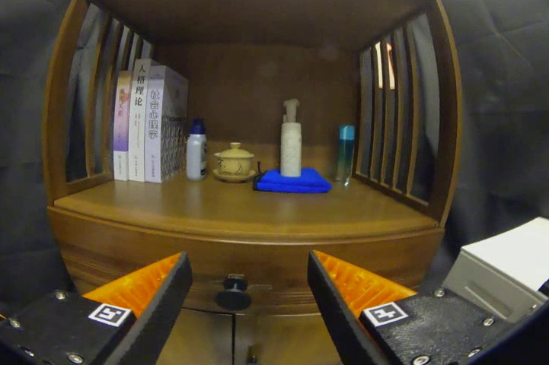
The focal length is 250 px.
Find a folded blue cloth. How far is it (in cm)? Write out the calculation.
Position in the image: (293, 181)
Edges: (258, 180), (327, 180)
Size in the image = 327 − 258 = 69 px
Actual size ≈ 12.9 cm
Distance from the camera = focal length × actual size / size in the image = 250 × 12.9 / 69 = 46.7 cm
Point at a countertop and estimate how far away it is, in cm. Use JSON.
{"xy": [242, 209], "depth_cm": 34.0}
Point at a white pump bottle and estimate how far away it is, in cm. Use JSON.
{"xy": [290, 142], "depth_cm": 51.1}
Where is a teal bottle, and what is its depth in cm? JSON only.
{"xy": [346, 153], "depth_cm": 50.5}
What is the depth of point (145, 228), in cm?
26.3
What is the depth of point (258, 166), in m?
0.555
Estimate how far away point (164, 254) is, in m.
0.255
